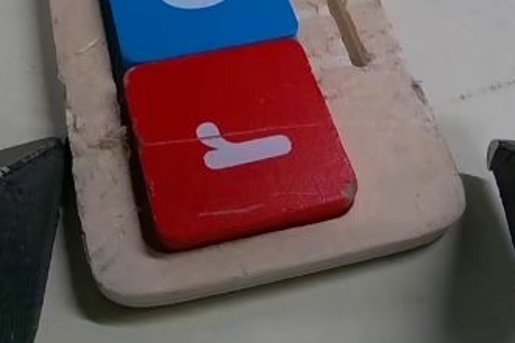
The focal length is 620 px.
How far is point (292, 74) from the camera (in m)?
0.100
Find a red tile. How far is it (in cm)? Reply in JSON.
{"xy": [236, 137], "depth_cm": 9.4}
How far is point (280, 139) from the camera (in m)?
0.094
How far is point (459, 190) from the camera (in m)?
0.099
